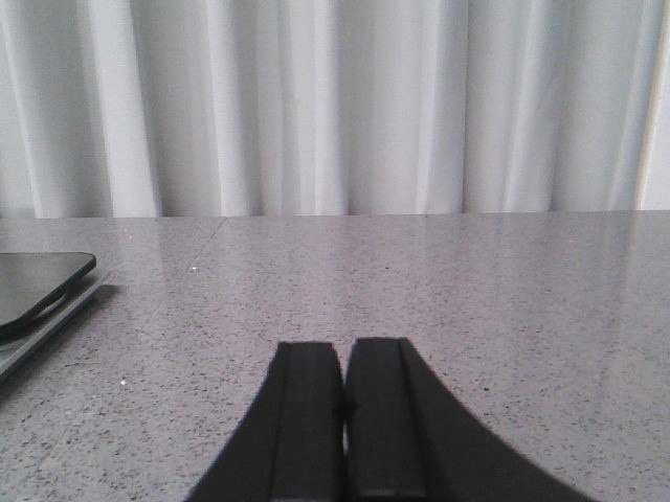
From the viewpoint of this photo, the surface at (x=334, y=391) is 0.090 meters away.
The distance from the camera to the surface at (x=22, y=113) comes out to 0.665 meters.
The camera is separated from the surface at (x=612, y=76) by 0.674 meters.
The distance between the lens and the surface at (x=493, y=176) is 0.717 meters.
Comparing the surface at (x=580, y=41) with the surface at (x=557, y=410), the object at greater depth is the surface at (x=580, y=41).
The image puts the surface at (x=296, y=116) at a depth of 0.689 meters.
